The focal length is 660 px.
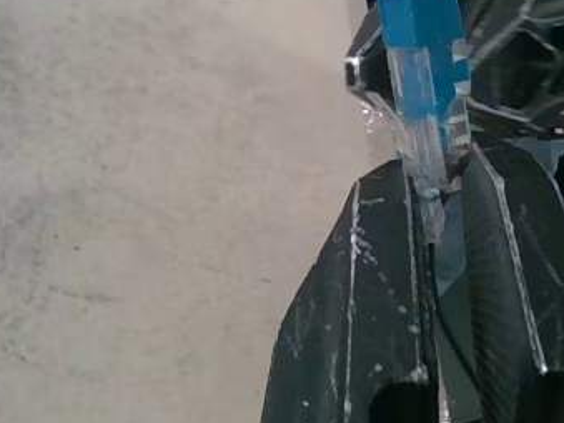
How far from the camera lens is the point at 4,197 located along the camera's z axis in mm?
231

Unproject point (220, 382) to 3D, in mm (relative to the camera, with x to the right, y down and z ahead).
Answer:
(-19, 56, 231)

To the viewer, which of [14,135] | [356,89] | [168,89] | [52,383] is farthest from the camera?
[168,89]

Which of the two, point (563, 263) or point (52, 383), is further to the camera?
point (52, 383)

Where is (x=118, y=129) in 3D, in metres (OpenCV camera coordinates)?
(-0.065, -0.034, 0.276)

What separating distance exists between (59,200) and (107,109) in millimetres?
55

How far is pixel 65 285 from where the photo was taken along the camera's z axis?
0.223 meters

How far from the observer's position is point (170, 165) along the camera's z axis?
0.906ft

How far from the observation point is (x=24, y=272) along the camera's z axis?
0.219 meters

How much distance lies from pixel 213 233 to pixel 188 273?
23 mm

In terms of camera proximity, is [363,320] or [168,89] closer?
[363,320]

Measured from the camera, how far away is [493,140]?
90 millimetres

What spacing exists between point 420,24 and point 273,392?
48mm

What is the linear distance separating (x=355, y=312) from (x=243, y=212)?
0.712 ft

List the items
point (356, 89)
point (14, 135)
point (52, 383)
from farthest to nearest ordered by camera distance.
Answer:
point (14, 135) > point (52, 383) > point (356, 89)

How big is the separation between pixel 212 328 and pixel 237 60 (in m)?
0.165

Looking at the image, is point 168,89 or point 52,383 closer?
point 52,383

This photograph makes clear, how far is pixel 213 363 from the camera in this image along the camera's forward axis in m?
0.233

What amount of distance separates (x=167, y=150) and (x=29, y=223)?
68mm

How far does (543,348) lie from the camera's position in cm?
6.0

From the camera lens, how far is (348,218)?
0.250ft

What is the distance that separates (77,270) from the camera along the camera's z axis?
0.227 meters

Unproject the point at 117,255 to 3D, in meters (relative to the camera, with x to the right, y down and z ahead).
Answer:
(-0.055, 0.014, 0.238)
